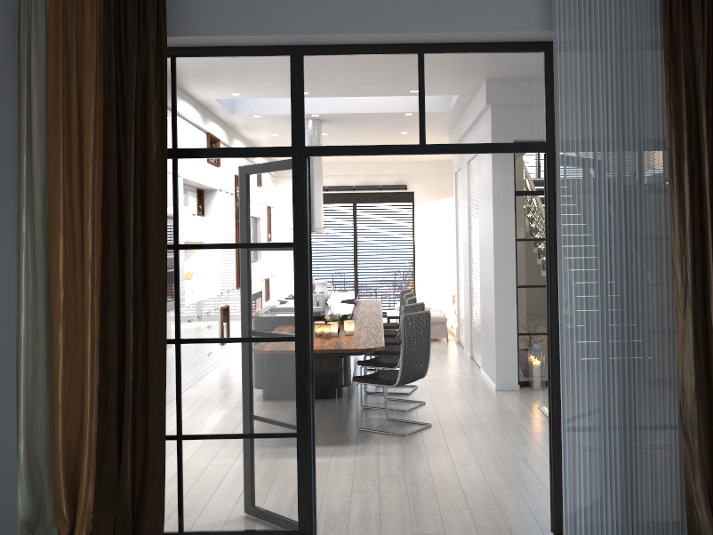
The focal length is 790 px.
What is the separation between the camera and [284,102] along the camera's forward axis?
14.1 ft

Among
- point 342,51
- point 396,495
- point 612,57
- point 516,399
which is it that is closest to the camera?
point 612,57

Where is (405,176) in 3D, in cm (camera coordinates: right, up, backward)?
(106, 195, -1678)

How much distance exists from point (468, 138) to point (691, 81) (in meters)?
1.17

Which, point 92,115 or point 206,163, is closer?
point 92,115

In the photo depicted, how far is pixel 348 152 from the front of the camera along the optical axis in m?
4.28

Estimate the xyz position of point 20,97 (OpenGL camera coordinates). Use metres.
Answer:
(-1.72, 0.88, -4.08)

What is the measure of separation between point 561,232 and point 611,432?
41.6 inches

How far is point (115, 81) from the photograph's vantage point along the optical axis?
13.1ft

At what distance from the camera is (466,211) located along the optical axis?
1094 centimetres

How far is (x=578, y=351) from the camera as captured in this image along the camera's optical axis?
4027mm

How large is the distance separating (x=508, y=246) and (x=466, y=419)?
2.13 m

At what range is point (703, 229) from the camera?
3.89 m

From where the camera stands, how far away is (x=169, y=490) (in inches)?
172

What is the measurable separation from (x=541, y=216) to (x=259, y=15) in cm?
526

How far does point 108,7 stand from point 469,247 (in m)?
7.39

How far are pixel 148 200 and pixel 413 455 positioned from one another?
10.1 feet

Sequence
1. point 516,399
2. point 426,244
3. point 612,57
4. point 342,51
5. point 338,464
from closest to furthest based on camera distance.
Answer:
point 612,57, point 342,51, point 338,464, point 516,399, point 426,244

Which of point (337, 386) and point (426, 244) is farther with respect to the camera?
point (426, 244)

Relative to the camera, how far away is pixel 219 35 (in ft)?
13.4

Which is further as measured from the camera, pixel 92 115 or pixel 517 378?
pixel 517 378

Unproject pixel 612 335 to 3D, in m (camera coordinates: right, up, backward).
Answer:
(1.32, -0.35, -4.02)

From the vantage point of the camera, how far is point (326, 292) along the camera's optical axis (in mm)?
9832
